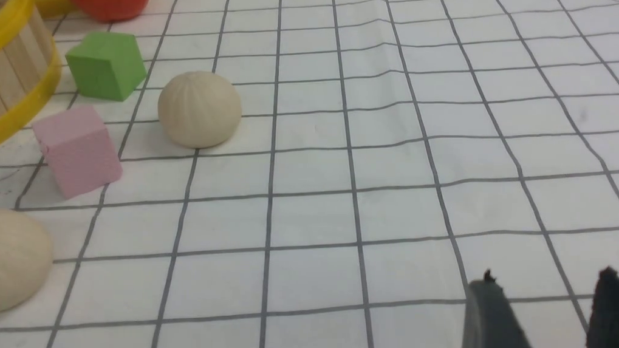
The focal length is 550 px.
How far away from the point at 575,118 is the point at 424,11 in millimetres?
177

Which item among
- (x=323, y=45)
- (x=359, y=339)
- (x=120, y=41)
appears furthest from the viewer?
(x=323, y=45)

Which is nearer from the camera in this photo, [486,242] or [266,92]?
[486,242]

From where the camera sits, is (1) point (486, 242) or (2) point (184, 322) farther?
(1) point (486, 242)

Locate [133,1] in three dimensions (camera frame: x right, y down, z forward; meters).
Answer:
(-0.146, -0.144, 0.471)

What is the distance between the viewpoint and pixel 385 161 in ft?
1.086

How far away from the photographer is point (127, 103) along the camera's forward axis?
0.397m

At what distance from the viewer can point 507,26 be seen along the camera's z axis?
1.453 feet

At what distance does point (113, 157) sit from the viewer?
0.325 meters

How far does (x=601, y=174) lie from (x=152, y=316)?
10.00 inches

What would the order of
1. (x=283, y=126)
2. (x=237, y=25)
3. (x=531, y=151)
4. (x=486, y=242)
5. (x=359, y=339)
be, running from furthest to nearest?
1. (x=237, y=25)
2. (x=283, y=126)
3. (x=531, y=151)
4. (x=486, y=242)
5. (x=359, y=339)

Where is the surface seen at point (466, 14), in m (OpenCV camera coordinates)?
(0.132, -0.134, 0.464)

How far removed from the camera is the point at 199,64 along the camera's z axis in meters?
0.430

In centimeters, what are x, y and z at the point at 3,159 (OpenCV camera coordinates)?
(-19.3, -0.9, 35.7)

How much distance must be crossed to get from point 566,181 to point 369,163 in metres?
0.112

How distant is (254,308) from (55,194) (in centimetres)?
15.0

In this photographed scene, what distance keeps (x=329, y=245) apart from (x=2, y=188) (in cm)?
20.2

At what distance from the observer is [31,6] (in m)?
0.396

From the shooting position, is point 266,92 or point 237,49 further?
point 237,49

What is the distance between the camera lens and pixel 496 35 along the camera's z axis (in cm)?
43.4

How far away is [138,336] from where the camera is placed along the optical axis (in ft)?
0.830

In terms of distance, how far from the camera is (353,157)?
0.336 meters

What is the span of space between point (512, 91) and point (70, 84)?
32.0 cm
